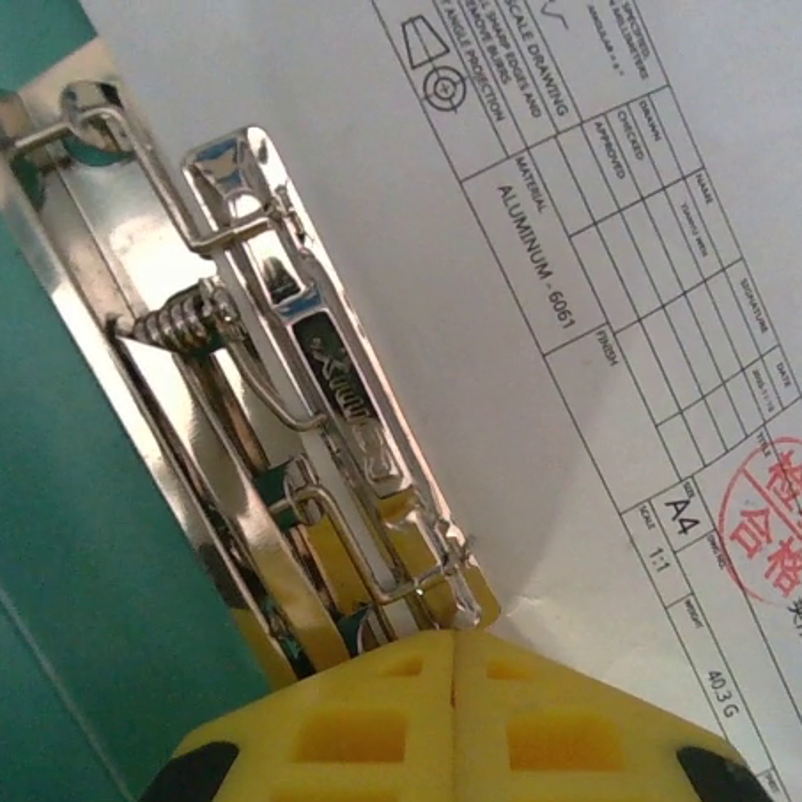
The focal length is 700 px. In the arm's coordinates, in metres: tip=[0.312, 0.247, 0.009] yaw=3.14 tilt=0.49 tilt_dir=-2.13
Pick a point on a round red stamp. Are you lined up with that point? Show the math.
Round red stamp: at (786, 517)
Going straight down, the gripper lands at: (456, 673)
Offset right in the picture: about 0.051 m
Offset up in the picture: about 0.019 m
Picture right, in the arm's axes = (cos(yaw), sin(yaw)) = (cos(3.14), sin(3.14)) = (-1.000, 0.002)
Picture up, in the arm's axes = (-sin(yaw), cos(yaw)) = (-0.002, -1.000)
Move = offset right * picture right + offset up * picture up = 0.051 * (-1.000, 0.002) + 0.019 * (-0.002, -1.000) = (-0.051, -0.019) m
New position = tip + move = (0.312, 0.247) + (-0.051, -0.019) = (0.261, 0.228) m
Length of the move = sqrt((-0.051)^2 + (-0.019)^2) = 0.054 m
Lined up (within 0.02 m)? 0.054 >= 0.02, so no
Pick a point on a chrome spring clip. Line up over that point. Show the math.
Chrome spring clip: at (291, 374)
Going straight down, the gripper lands at: (456, 673)
Offset right in the picture: about -0.022 m
Offset up in the picture: about 0.040 m
Picture right, in the arm's axes = (cos(yaw), sin(yaw)) = (cos(3.14), sin(3.14)) = (-1.000, 0.002)
Picture up, in the arm's axes = (-sin(yaw), cos(yaw)) = (-0.002, -1.000)
Move = offset right * picture right + offset up * picture up = -0.022 * (-1.000, 0.002) + 0.040 * (-0.002, -1.000) = (0.022, -0.040) m
New position = tip + move = (0.312, 0.247) + (0.022, -0.040) = (0.334, 0.207) m
Length of the move = sqrt(0.022^2 + (-0.040)^2) = 0.046 m
Already lined up (within 0.02 m)? 0.046 >= 0.02, so no
